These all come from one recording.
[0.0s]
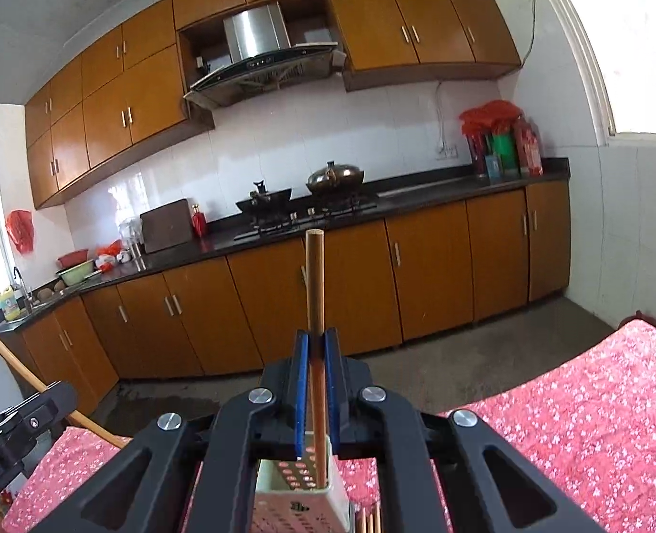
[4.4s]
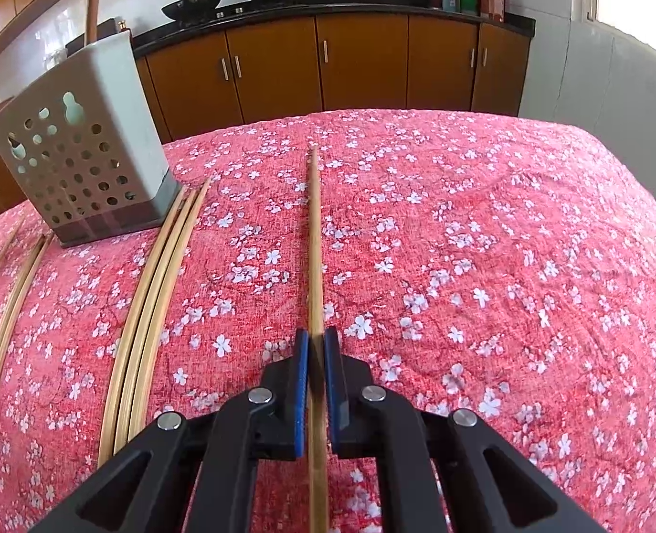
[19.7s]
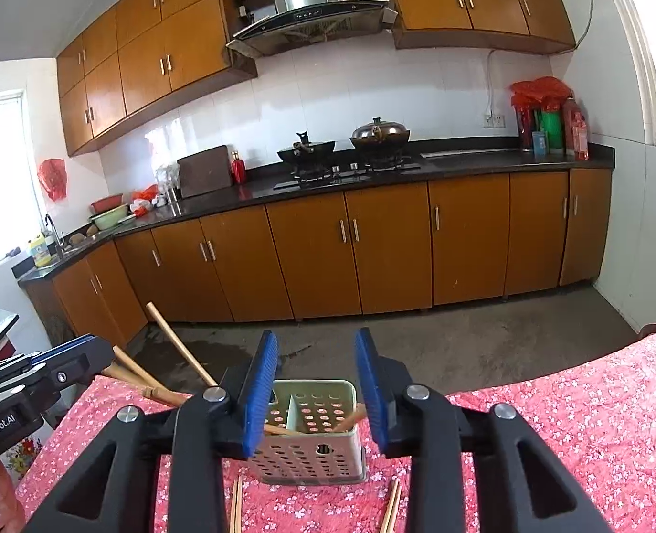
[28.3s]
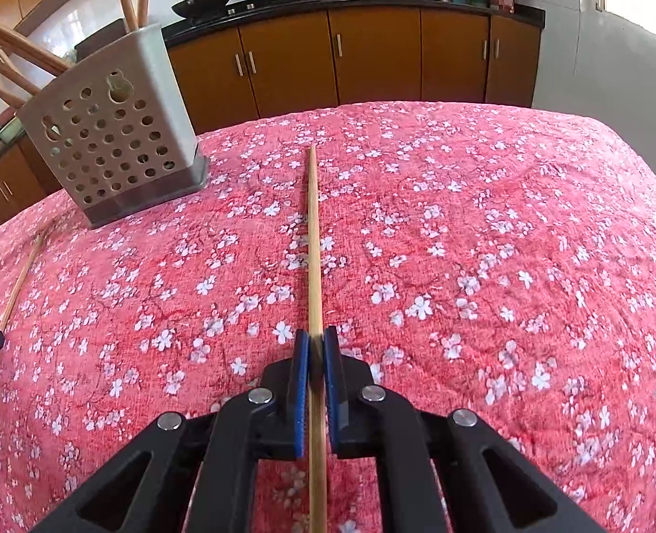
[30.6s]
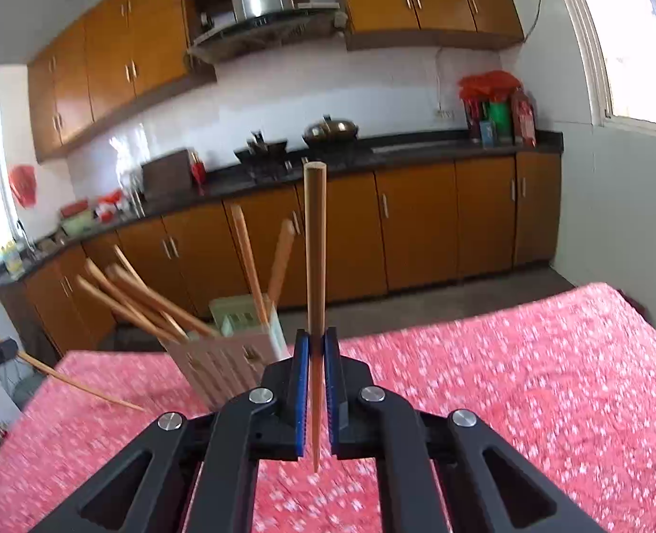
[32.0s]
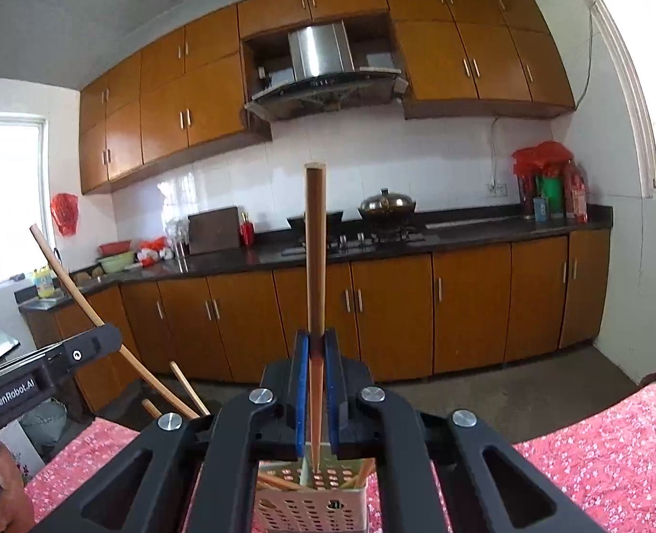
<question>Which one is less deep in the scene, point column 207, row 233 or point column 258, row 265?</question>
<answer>Point column 258, row 265</answer>
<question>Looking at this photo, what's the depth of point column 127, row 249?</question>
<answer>202 cm</answer>
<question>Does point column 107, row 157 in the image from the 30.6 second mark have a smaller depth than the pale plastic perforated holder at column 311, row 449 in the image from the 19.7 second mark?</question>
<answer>No</answer>
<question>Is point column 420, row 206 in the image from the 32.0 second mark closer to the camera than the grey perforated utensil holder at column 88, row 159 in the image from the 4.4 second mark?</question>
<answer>No</answer>
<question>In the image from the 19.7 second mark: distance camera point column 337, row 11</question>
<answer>101 cm</answer>
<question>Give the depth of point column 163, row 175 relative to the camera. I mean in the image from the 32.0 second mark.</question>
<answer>203 cm</answer>
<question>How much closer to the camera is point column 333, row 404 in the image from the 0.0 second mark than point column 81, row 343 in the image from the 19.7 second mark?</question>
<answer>4 cm</answer>
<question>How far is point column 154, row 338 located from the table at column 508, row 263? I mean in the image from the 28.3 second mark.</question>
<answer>20 cm</answer>
